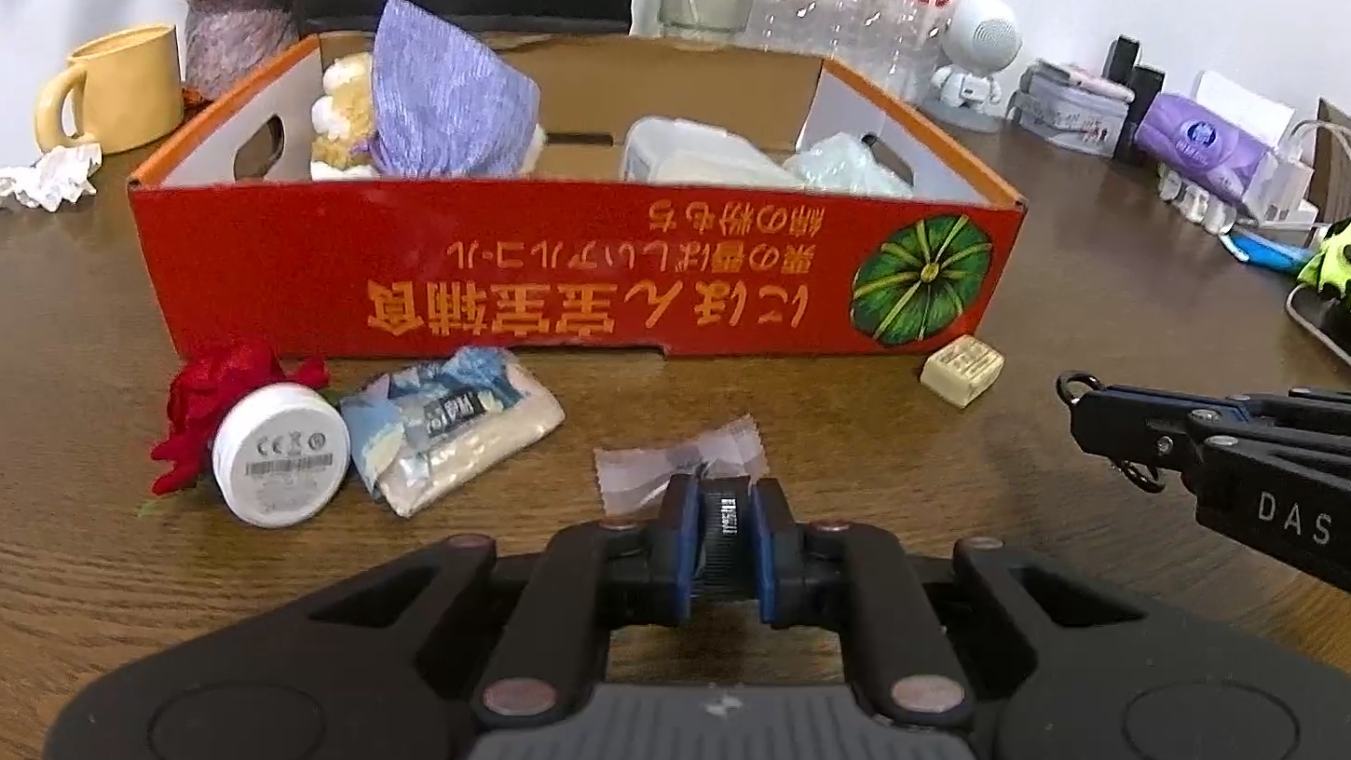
If the camera may only move in a straight line, which of the small cream block located at x=960, y=373 or the purple pouch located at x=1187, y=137 is the shorter trip to bump?
Options: the small cream block | the purple pouch

the small cream block

If the purple pouch is handed over to where the small cream block located at x=960, y=373 sits, which way does it travel in the image, right or left?
Options: left | right

left

Moving at the same steady speed straight from the camera, which could the gripper reach last, the small cream block located at x=960, y=373 or the purple pouch?
Options: the purple pouch | the small cream block

the purple pouch

If the small cream block located at x=960, y=373's image x-coordinate (increasing rightward) were mistakenly reported using the purple pouch's, would the value be too small or too large?
Options: too small | too large

too large

Scanning this photo from bottom to top, which do you reach first, the small cream block located at x=960, y=373 or the purple pouch?
Options: the purple pouch | the small cream block

the small cream block

